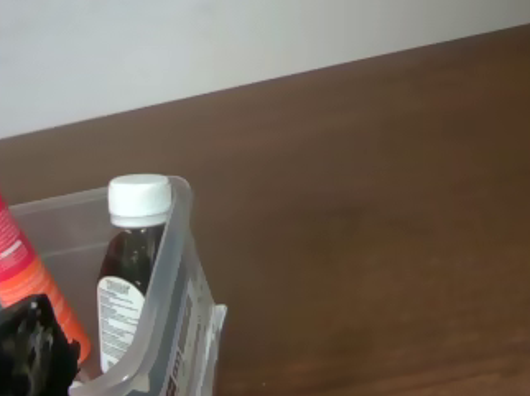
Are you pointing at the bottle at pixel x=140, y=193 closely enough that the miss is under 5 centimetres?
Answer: No.
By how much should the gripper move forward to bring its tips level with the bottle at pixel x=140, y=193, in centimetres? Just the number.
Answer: 15.3
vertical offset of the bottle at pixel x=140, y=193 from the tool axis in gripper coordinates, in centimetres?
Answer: down: 6.7
